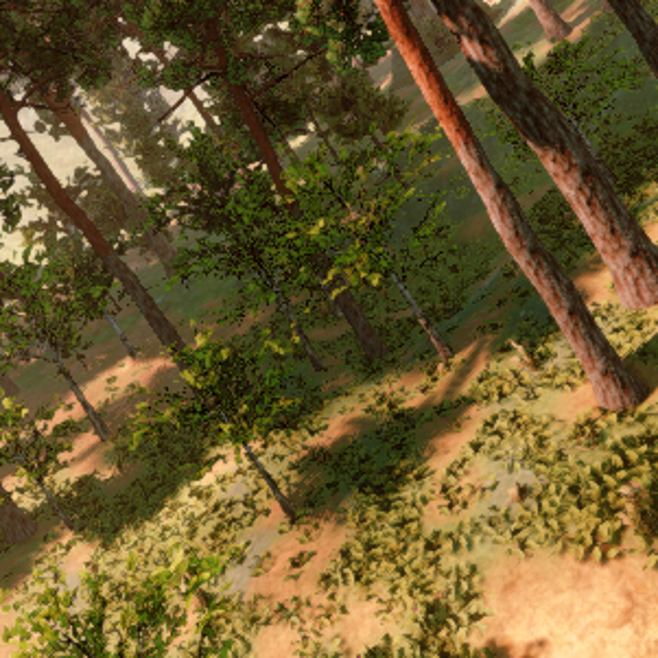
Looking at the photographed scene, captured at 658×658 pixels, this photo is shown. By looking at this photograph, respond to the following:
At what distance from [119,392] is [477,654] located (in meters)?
25.3

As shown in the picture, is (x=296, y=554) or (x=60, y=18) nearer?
(x=296, y=554)

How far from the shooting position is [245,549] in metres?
19.0

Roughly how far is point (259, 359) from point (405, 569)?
6.23 meters

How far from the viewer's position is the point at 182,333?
37.8 meters

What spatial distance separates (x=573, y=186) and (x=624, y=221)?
135 cm

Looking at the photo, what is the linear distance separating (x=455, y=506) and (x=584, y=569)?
3.38m

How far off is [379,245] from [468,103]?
2107cm

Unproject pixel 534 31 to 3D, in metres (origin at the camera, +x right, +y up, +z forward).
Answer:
(12.34, 18.49, 43.75)

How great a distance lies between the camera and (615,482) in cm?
1382

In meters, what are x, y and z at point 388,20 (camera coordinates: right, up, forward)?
(1.09, 5.87, 12.94)

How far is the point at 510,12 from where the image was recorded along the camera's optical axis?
2180 inches

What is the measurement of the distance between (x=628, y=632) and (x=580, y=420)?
4666 mm

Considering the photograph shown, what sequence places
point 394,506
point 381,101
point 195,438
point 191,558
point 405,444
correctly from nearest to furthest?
point 191,558, point 394,506, point 405,444, point 195,438, point 381,101

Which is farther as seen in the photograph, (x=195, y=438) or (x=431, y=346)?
(x=195, y=438)

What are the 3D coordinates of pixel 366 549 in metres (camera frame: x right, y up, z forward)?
(0.60, -4.58, 16.39)

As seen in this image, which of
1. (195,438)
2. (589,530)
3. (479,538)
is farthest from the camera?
(195,438)

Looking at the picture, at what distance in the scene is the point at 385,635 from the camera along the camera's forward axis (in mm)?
14281

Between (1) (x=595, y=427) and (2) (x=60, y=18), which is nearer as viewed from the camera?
(1) (x=595, y=427)

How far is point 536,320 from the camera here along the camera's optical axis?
20427mm

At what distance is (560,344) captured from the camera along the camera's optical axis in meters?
18.5

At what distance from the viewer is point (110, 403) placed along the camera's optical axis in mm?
33846

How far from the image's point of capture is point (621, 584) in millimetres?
12493
